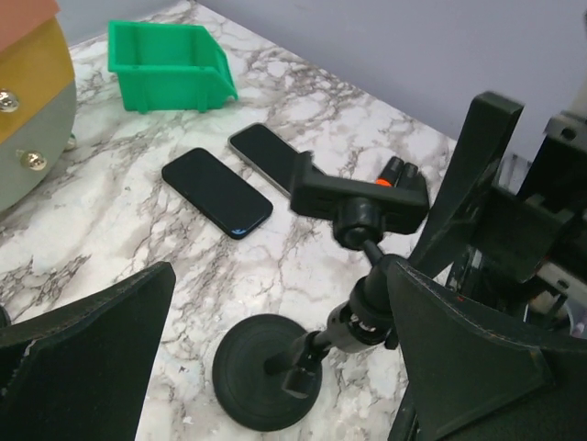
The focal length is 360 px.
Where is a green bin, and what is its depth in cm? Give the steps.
Position in the image: (166, 50)
Endpoints: (172, 25), (172, 108)
Apparent size = 108 - 25 = 83 px
True size ≈ 13.5 cm
Depth = focal length × true size / apparent size = 360 × 13.5 / 83 = 58.6 cm
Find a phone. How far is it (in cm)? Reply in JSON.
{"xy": [237, 209], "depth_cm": 47.0}
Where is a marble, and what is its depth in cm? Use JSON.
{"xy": [103, 218], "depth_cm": 43.6}
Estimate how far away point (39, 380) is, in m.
0.07
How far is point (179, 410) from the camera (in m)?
0.34
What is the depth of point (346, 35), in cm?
68.7
